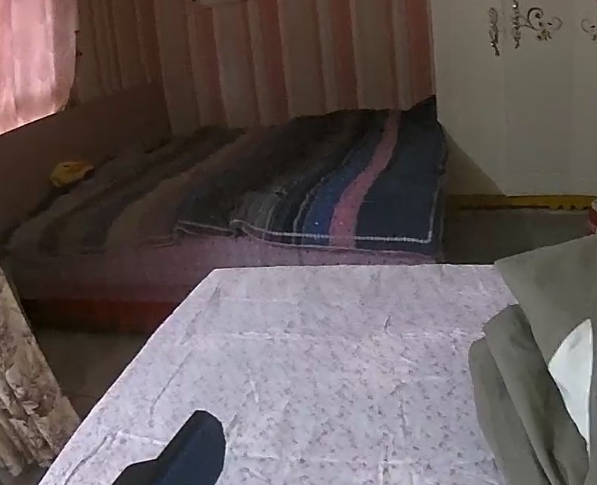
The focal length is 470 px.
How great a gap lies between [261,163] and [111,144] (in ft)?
4.86

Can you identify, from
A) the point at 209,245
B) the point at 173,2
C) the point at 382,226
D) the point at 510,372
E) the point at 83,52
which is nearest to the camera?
the point at 510,372

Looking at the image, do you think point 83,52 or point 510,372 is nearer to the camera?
point 510,372

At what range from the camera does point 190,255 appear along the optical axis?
169.4cm

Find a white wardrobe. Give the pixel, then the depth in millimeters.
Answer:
(550, 25), 2177 millimeters

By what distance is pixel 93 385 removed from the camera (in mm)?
1740

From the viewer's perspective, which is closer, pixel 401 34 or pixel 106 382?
pixel 106 382

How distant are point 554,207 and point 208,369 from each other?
2.64m

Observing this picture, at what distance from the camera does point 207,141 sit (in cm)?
314.1

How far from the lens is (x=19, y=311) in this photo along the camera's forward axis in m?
1.19

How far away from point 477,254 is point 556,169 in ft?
2.87

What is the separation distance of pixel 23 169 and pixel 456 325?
2.65m

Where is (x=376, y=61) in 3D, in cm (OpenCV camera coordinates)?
(49.3, -128.6, 312.5)

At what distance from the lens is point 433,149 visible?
2.09 meters

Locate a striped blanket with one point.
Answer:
(291,185)

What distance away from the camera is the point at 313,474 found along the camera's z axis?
370 millimetres

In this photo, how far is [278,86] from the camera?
11.173ft

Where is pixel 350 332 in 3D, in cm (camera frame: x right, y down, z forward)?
(6.1, 10.8, 55.4)

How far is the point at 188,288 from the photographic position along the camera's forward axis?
1.76 m
